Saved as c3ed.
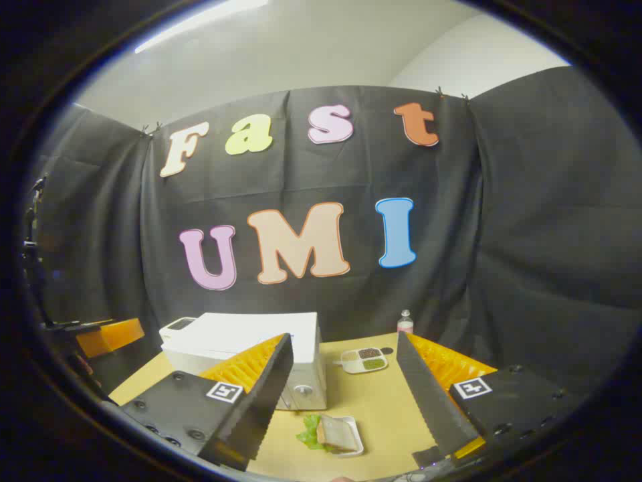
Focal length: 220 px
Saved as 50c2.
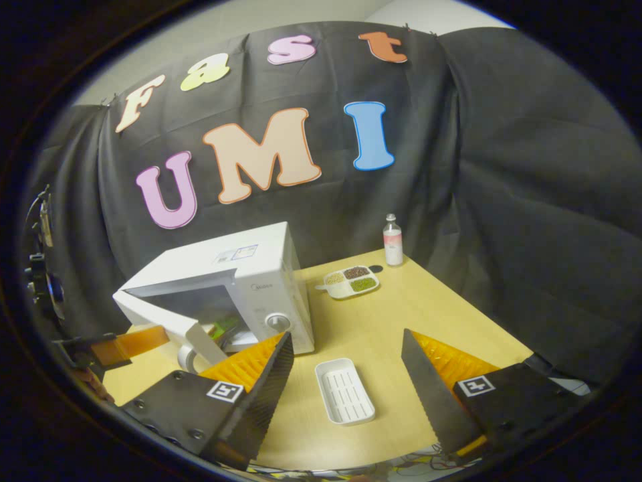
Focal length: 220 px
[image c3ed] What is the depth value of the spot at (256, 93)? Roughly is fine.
32 inches
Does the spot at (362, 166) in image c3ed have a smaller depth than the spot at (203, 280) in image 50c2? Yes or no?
no
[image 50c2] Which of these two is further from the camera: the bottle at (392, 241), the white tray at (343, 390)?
the bottle
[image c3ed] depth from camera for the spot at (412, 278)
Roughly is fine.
32 inches
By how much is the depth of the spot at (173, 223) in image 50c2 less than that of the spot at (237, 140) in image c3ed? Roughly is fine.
4 inches
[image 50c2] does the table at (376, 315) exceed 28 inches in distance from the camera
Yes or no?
no
